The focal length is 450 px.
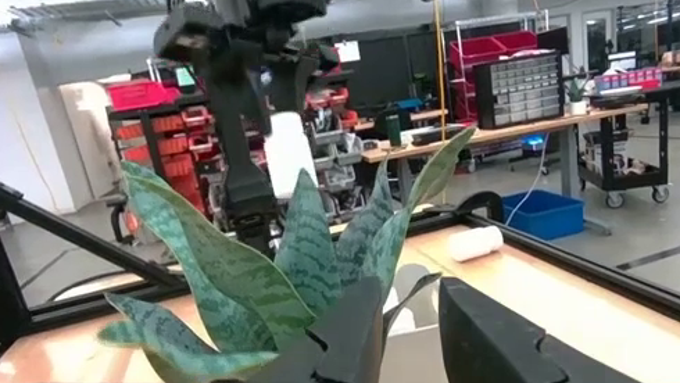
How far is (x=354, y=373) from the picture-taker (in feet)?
0.197

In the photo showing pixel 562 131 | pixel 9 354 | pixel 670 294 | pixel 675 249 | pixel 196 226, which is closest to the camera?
pixel 196 226

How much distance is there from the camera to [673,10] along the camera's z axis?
4605 millimetres

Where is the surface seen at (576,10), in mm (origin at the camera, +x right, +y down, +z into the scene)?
(2612, -1996, 4891)

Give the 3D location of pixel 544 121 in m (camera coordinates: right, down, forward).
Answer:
(1.241, -0.423, 2.670)

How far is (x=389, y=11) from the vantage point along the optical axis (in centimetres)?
511.1

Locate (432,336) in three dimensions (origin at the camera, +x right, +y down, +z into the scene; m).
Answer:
(0.070, 0.110, 0.331)

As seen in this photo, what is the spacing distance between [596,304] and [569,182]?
9.503 feet

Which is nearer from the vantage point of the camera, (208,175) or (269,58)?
(269,58)

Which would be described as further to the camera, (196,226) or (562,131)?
(562,131)

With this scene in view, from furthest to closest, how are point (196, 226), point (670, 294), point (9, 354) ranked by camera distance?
point (9, 354)
point (670, 294)
point (196, 226)

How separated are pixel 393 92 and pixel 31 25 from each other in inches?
152.14

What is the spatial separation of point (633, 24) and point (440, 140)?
3784 mm

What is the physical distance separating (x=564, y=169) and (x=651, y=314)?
2.913 m

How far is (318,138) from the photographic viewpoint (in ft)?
7.716

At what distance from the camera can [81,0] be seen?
15.263 ft

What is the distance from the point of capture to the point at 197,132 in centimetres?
246.1

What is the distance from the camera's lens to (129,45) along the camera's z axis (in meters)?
5.091

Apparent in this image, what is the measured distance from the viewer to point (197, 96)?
94.98 inches

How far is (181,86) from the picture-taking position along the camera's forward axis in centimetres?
253.4

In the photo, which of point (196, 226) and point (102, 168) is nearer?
point (196, 226)

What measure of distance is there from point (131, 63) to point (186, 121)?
3214 mm

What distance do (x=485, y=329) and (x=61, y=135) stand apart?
589.0cm
